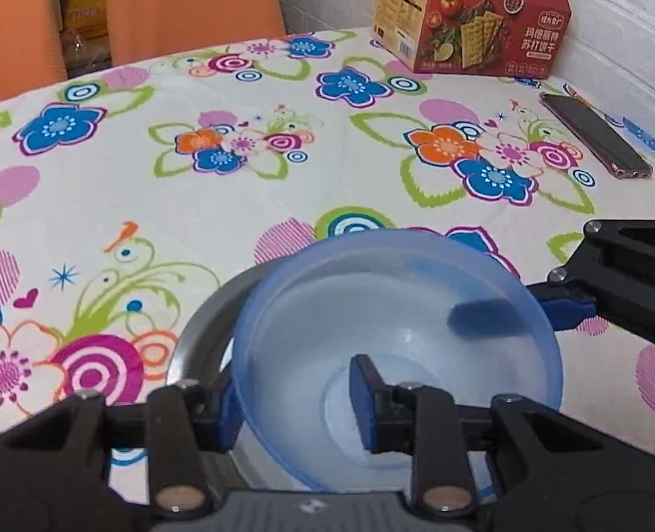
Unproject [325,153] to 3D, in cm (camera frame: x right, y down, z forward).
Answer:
(-0.1, -9.0, 36.0)

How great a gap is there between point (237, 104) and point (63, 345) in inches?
10.71

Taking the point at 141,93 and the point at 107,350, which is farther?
the point at 141,93

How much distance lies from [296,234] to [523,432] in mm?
229

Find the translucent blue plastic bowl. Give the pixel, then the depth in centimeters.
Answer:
(394,337), 17.0 centimeters

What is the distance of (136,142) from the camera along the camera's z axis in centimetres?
34.5

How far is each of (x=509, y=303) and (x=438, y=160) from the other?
247 millimetres

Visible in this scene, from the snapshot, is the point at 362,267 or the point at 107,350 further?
the point at 107,350

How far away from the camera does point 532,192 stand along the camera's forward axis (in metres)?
0.363

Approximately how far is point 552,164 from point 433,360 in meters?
0.323

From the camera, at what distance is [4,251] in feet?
0.825

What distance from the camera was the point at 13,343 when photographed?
210mm

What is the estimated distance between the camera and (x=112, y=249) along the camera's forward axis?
266mm

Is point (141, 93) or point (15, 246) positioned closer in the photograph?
point (15, 246)

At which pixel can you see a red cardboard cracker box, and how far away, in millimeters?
[473, 12], 447 millimeters

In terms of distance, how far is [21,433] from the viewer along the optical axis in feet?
0.233

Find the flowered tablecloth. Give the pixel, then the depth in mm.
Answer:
[118,192], 303 mm

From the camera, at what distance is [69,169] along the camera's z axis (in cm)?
31.3

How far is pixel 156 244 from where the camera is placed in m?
0.274

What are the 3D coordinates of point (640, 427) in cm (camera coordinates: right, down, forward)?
(19.4, 10.1, 22.0)

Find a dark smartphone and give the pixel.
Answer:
[595, 137]
